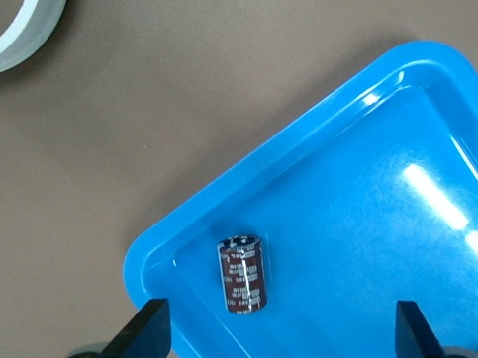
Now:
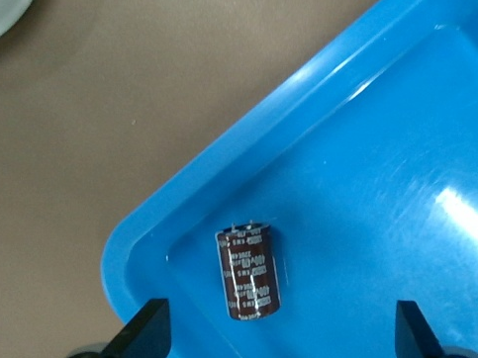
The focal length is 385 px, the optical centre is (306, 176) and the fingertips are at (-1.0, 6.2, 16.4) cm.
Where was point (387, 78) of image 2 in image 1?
[364, 123]
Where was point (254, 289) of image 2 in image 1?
[249, 292]
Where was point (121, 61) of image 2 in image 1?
[134, 92]
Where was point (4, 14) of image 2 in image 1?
[27, 44]
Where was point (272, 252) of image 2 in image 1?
[262, 260]
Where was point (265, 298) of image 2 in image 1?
[256, 297]
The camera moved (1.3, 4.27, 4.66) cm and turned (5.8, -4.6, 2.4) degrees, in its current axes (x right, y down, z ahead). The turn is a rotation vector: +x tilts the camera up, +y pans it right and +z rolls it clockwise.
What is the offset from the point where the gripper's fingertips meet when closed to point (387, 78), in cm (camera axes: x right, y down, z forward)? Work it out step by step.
Match in image 1: (364, 123)
Lens distortion: small
With the camera's turn undone = (364, 123) rotated by (-5.8, 4.6, -2.4) degrees = (394, 159)
Parallax in y = 159 - 78 = 81 px
Pixels from centre = 159 - 176 = -17 px
Depth = (focal length * move down - pixels from centre * move ahead) / parallax = (385 * 4.27 - (-17) * 4.66) / 81 = (1643.95 - (-79.22)) / 81 = 1723.17 / 81 = 21.3 cm
Right of the camera = (x - centre x) * depth / focal length = (387 - 306) * 21.3 / 385 = 4.5 cm
Down from the camera = (y - centre y) * depth / focal length = (78 - 176) * 21.3 / 385 = -5.4 cm
Offset = (right, down, depth) - fingertips = (4.5, -5.4, 21.3) - (-1.0, 6.2, 16.4) = (5.5, -11.6, 4.9) cm
If I closed now, would that point be between the fingertips? no
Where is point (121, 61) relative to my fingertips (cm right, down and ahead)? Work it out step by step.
Match in image 1: (134, 92)
Lens distortion: small
With the camera's turn undone = (134, 92) rotated by (-5.8, 4.6, -2.4) degrees = (170, 140)
Parallax in y = 140 - 61 = 79 px
Pixels from centre = 140 - 176 = -36 px
Depth = (focal length * move down - pixels from centre * move ahead) / parallax = (385 * 4.27 - (-36) * 4.66) / 79 = (1643.95 - (-167.76)) / 79 = 1811.71 / 79 = 22.9 cm
Right of the camera ~ -11.2 cm
Down from the camera ~ -6.9 cm
Offset = (right, down, depth) - fingertips = (-11.2, -6.9, 22.9) - (-1.0, 6.2, 16.4) = (-10.2, -13.1, 6.5) cm
If I closed now, would that point be between the fingertips? no
